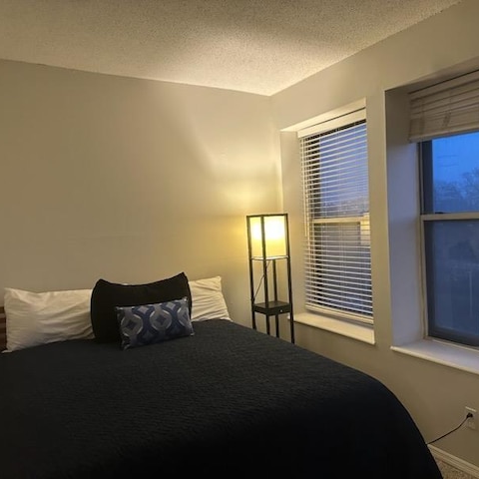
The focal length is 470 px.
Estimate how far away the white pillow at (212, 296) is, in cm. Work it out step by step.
Opposite edges: (210, 277), (210, 319)
Real span ≈ 28.9 cm
Apparent span = 319 − 277 = 42 px
Distance = focal length × real span ÷ apparent span = 470 × 28.9 ÷ 42 = 323.4 cm
